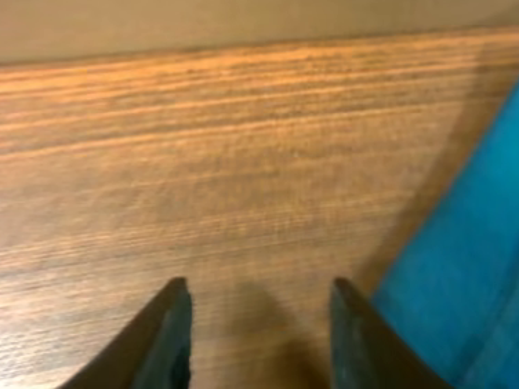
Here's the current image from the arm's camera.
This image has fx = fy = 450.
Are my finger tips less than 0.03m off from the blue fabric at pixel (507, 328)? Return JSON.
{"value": false}
